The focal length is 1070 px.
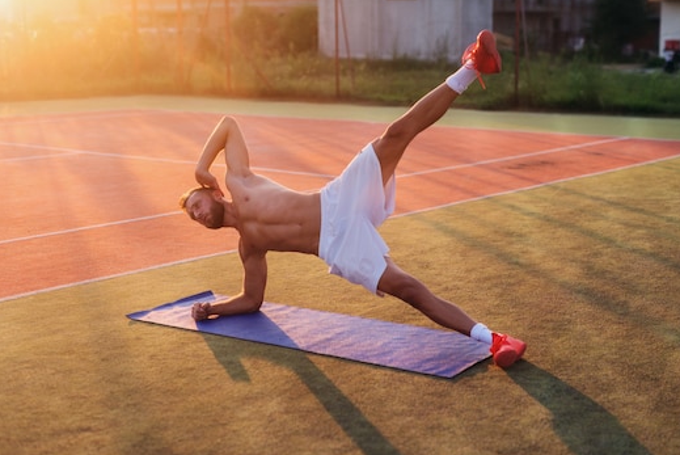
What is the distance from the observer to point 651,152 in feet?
41.1

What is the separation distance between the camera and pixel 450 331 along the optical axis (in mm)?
5313

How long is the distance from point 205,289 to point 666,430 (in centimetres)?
320

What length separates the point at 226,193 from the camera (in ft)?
33.3

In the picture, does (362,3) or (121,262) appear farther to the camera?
(362,3)

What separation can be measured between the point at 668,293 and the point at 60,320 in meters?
3.34

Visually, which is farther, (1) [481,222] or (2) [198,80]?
(2) [198,80]

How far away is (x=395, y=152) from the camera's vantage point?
5.02 m

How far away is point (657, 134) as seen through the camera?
14682 millimetres

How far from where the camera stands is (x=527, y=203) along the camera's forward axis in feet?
29.8

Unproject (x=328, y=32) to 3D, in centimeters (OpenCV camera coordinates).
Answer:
(-38, -625, 3436)

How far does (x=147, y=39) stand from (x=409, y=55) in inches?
316

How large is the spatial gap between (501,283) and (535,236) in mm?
1496

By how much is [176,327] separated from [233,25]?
1411 inches

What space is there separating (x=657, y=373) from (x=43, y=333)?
2974 millimetres

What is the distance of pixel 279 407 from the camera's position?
4.27 metres

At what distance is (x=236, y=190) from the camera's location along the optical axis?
5.38 meters

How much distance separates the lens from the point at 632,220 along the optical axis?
820cm

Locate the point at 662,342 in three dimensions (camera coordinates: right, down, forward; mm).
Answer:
(1532, 548, 5049)

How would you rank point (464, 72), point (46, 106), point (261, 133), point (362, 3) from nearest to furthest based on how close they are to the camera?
point (464, 72)
point (261, 133)
point (46, 106)
point (362, 3)

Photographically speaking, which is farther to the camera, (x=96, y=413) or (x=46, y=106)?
(x=46, y=106)

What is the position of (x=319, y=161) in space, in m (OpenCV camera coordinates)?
(-0.24, -0.75, 12.30)

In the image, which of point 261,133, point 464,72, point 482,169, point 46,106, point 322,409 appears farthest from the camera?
point 46,106
